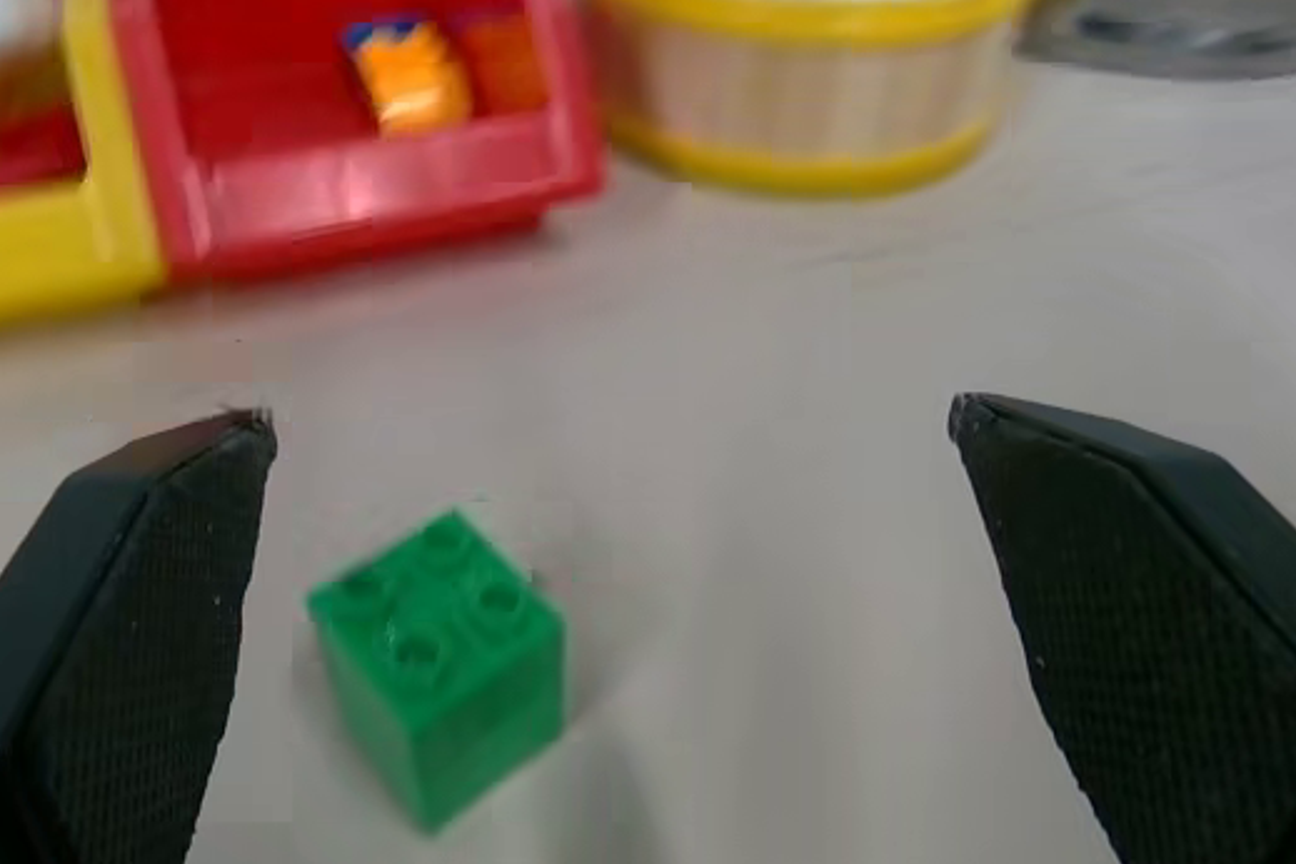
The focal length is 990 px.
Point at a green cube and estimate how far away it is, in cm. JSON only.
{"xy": [440, 643], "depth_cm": 15.7}
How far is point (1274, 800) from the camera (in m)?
0.060
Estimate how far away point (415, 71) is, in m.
0.332
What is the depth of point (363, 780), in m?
0.180
